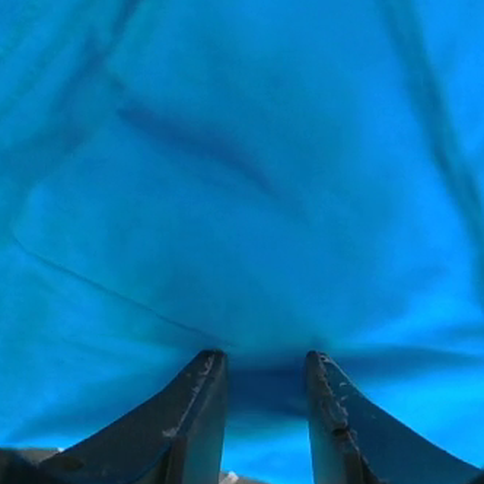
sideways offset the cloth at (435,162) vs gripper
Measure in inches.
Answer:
right 1.6
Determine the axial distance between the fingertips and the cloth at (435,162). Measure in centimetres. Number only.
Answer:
3.2
